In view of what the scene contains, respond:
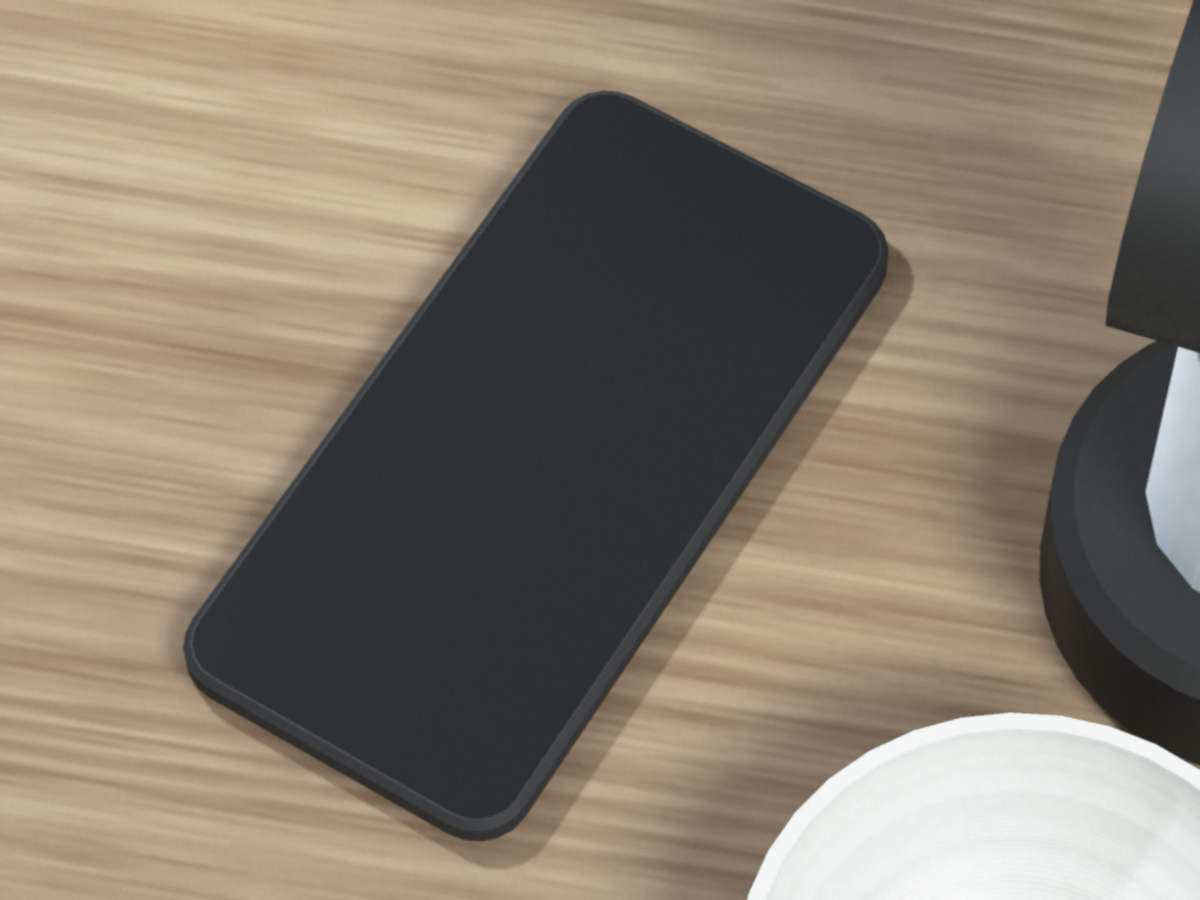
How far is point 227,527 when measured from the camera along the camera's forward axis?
2.664 feet

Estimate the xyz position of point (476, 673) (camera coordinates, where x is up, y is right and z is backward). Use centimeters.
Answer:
(-4.3, -2.4, -78.7)

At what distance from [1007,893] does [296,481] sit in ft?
0.525

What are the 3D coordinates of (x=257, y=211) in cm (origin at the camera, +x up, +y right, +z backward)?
(4.9, -7.0, -84.6)

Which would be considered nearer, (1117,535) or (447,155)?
(1117,535)

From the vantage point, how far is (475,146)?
853 millimetres

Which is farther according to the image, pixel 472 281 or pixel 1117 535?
pixel 472 281

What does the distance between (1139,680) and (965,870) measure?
4.8 cm

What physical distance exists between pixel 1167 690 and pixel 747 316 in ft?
0.396

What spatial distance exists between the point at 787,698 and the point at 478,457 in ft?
0.253

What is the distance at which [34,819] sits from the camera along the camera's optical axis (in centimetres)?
78.3

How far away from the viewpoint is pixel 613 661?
2.588 feet

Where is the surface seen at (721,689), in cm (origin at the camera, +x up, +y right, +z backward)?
(-4.6, 2.3, -79.4)

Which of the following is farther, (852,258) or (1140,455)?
(852,258)

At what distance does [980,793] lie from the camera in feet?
2.504

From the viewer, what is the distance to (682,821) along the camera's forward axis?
781 millimetres

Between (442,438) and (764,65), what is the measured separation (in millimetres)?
113

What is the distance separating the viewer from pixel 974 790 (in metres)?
0.763

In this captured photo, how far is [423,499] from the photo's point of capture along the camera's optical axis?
805 millimetres

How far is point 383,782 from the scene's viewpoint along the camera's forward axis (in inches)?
30.63

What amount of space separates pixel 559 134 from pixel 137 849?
17.3cm
